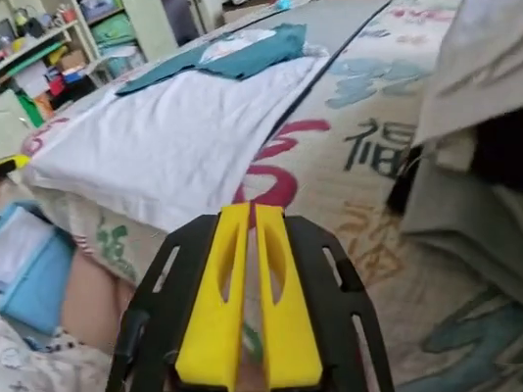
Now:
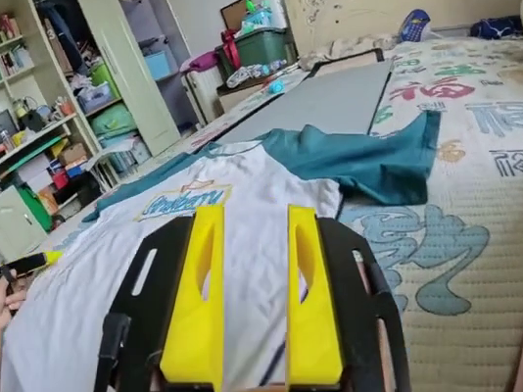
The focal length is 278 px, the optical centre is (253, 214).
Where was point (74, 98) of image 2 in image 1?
[77, 6]
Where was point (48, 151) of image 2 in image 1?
[46, 58]
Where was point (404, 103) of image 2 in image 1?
[392, 18]
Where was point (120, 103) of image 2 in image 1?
[122, 13]
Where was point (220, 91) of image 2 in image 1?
[225, 7]
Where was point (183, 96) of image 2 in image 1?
[186, 10]
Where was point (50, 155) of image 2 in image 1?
[47, 62]
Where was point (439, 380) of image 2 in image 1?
[392, 121]
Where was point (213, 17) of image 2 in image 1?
out of view
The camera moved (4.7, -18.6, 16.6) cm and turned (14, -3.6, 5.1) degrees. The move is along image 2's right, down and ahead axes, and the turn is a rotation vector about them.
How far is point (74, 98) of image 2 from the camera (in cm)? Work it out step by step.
Match in image 1: (77, 6)
Lens distortion: too large to triangulate
Depth ≈ 234.0 cm
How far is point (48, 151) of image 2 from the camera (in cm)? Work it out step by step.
Match in image 1: (46, 58)
Lens distortion: too large to triangulate
Depth ≈ 255.0 cm
